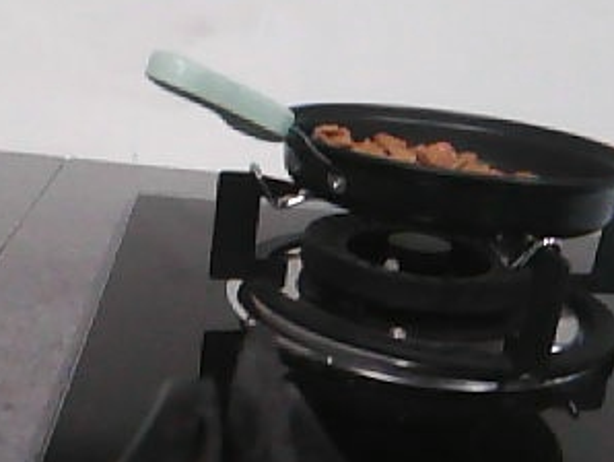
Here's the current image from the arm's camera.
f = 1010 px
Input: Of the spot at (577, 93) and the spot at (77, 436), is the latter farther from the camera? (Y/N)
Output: N
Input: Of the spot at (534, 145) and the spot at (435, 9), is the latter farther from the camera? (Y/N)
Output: Y
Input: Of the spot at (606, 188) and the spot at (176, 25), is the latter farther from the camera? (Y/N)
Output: Y
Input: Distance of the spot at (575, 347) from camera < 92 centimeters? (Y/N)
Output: Y
